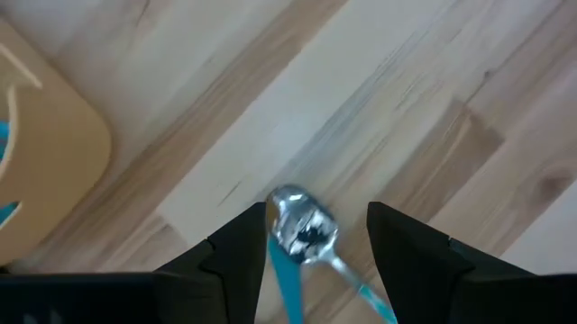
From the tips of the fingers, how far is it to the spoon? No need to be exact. 3 inches.
